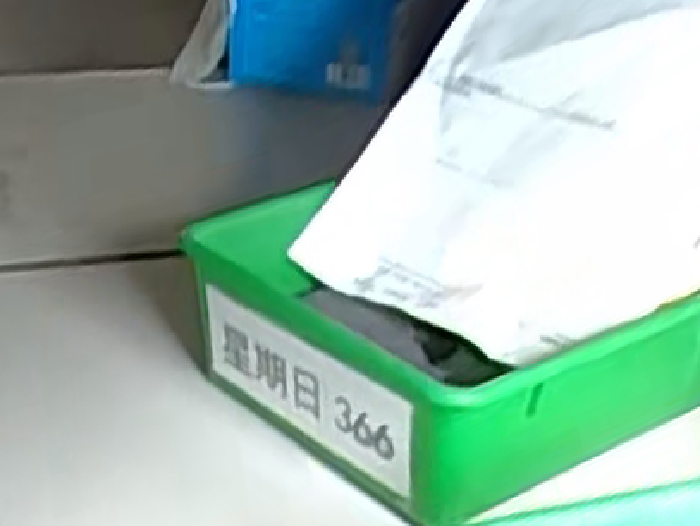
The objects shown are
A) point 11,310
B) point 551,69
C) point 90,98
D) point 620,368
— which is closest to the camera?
point 620,368

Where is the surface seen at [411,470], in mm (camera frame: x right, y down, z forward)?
(20, 69, 460)

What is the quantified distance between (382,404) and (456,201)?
124 millimetres

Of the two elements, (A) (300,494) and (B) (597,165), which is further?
(B) (597,165)

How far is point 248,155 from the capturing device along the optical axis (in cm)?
84.2

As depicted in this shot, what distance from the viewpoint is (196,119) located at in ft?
2.72

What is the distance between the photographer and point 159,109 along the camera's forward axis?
0.83 metres

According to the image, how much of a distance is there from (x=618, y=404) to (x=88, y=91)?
16.55 inches

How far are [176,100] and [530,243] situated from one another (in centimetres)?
35.5

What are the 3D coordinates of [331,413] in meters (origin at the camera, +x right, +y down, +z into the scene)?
(-0.007, 0.053, 0.487)

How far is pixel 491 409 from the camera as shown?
44.4 centimetres

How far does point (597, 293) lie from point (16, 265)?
26.5cm

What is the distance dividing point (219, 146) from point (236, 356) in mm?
333

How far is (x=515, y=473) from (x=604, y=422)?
46 millimetres

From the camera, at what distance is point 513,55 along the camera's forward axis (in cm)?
57.1

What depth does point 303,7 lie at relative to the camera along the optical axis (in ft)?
2.64

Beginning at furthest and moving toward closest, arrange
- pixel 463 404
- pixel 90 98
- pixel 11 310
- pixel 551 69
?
pixel 90 98, pixel 11 310, pixel 551 69, pixel 463 404

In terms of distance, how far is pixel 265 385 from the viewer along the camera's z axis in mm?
517

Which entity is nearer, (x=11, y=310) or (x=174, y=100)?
(x=11, y=310)

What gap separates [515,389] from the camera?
445 millimetres

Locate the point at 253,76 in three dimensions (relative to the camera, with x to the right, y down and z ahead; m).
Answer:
(-0.059, -0.113, 0.850)

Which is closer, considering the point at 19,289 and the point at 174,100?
the point at 19,289

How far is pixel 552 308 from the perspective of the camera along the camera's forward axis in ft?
1.73
